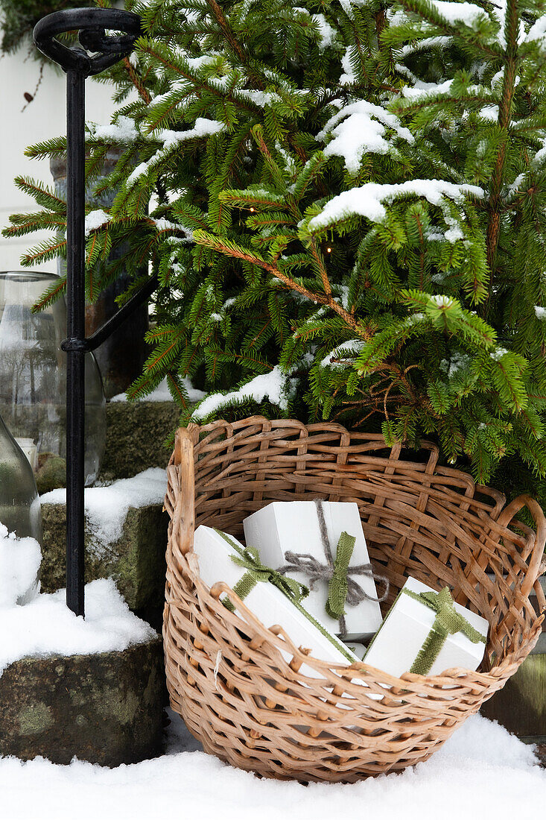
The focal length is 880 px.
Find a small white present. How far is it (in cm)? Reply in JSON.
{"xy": [266, 595], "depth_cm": 94.1}
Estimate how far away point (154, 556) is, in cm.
118.3
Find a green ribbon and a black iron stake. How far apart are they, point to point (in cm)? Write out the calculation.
Green ribbon: at (278, 581), depth ≈ 97.2 cm
Black iron stake: at (79, 344), depth ≈ 105.1 cm
Offset across the image ≈ 36.0 cm
Depth offset = 105.1 - 97.2 = 7.9 cm
Distance = √(offset across the image² + depth offset²) = √(36.0² + 7.9²) = 36.9 cm
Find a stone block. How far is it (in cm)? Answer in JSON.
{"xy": [114, 558], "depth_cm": 115.3}
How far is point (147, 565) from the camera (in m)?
1.167
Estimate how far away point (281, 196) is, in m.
0.961
